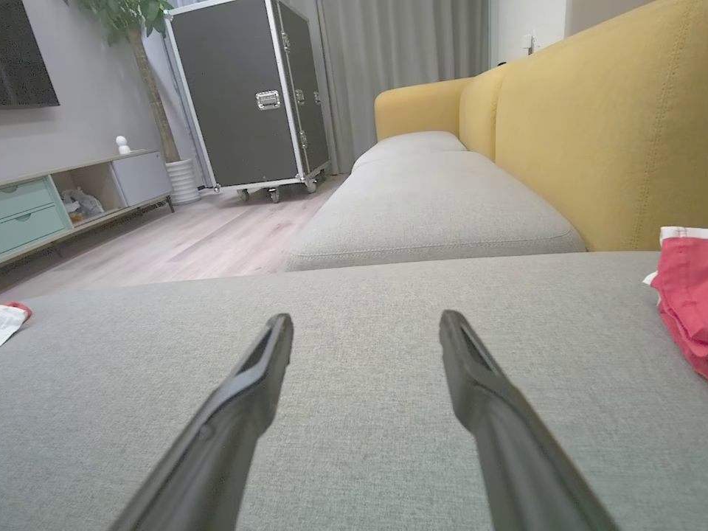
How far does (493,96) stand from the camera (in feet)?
5.03

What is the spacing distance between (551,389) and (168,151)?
3608mm

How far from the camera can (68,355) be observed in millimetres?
353

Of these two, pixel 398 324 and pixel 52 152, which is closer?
pixel 398 324

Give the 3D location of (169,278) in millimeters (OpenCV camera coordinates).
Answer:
(-825, 59, 1635)

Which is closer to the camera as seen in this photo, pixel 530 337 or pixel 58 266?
pixel 530 337

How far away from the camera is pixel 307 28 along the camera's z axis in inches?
121.32

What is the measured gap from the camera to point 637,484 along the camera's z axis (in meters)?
0.17

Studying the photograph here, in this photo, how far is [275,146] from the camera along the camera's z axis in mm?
2644

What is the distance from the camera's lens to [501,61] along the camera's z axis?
277.5 centimetres

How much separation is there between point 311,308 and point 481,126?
1.65 meters

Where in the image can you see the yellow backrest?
(627, 133)

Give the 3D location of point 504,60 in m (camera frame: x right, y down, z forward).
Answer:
(1.073, -1.461, 2.668)

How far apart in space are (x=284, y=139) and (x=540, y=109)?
78.82 inches

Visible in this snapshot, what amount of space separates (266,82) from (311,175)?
678 mm

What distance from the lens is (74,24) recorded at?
2.63m

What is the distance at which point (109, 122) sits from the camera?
2864 mm

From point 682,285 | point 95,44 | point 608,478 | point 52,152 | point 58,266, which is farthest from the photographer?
point 95,44
